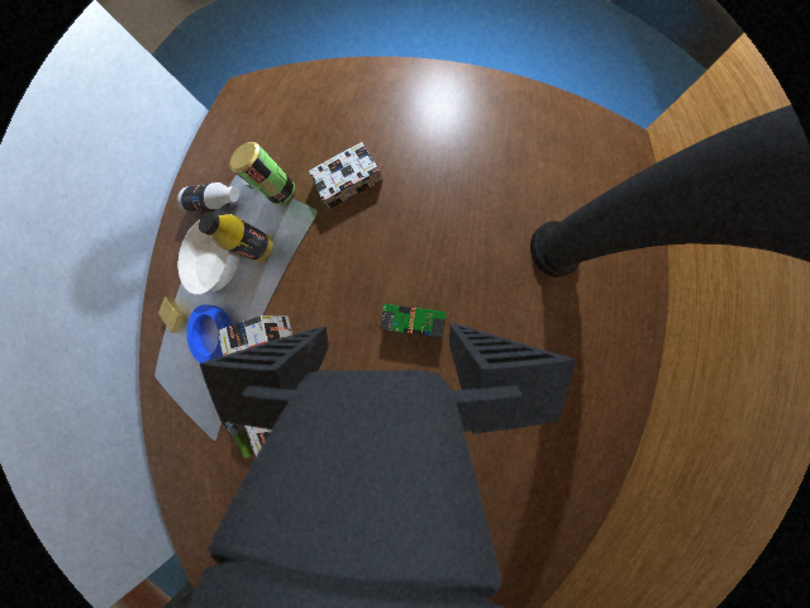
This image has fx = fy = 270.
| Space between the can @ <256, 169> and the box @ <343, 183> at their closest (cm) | 3.8 |
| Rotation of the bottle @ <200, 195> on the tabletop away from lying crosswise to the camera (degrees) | 8 |
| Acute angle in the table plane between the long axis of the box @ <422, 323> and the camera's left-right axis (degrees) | 8 |
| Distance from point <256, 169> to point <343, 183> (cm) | 13.8 |
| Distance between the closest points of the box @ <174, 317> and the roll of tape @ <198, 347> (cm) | 3.8 |
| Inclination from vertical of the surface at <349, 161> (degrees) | 90 |
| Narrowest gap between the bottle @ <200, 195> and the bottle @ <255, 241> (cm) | 8.4 |
